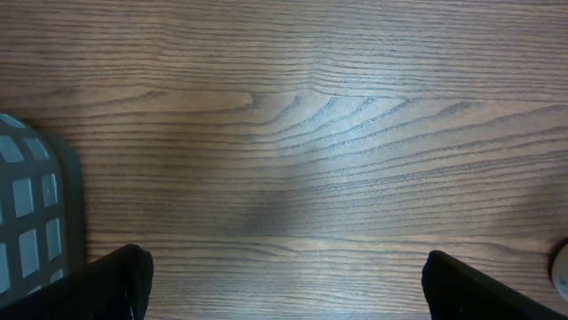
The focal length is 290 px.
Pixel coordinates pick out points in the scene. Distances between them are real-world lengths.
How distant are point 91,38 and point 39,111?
0.075 meters

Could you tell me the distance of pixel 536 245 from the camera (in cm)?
26.2

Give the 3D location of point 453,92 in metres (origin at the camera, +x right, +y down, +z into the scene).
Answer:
(0.146, -0.059, 0.247)

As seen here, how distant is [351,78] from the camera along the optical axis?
244 mm

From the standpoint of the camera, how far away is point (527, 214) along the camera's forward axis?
0.259 metres

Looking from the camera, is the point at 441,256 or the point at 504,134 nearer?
the point at 441,256

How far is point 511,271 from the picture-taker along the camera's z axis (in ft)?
0.866

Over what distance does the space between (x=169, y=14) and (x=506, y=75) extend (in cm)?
29.0

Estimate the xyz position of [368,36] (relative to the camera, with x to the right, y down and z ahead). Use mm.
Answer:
(70, -105, 241)

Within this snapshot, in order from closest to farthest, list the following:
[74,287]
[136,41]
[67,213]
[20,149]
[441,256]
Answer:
[74,287] < [441,256] < [20,149] < [67,213] < [136,41]

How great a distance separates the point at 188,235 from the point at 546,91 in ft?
1.106

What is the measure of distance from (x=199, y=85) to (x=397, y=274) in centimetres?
24.1

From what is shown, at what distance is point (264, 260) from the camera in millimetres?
255

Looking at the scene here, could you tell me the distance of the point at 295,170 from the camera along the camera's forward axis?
0.817 feet

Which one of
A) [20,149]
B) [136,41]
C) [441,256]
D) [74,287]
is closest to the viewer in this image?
[74,287]

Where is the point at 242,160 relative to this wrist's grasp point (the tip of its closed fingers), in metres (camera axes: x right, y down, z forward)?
(-0.036, -0.034, 0.151)

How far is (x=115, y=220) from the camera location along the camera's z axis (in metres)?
0.248

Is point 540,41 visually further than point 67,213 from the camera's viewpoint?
Yes

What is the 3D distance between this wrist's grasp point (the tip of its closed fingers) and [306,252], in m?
0.169

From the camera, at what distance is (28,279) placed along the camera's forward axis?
0.169 m

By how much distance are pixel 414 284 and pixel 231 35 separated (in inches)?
10.70

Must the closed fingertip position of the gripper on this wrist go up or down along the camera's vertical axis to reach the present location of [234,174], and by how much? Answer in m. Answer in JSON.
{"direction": "up", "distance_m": 0.022}

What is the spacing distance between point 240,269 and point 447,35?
0.270m

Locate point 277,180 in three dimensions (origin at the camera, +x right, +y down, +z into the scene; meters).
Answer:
(-0.007, 0.017, 0.249)

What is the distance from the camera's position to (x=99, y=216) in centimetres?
24.7

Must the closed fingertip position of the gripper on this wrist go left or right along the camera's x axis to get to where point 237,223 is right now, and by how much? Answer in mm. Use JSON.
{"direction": "left", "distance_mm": 41}

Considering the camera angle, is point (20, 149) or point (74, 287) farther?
point (20, 149)
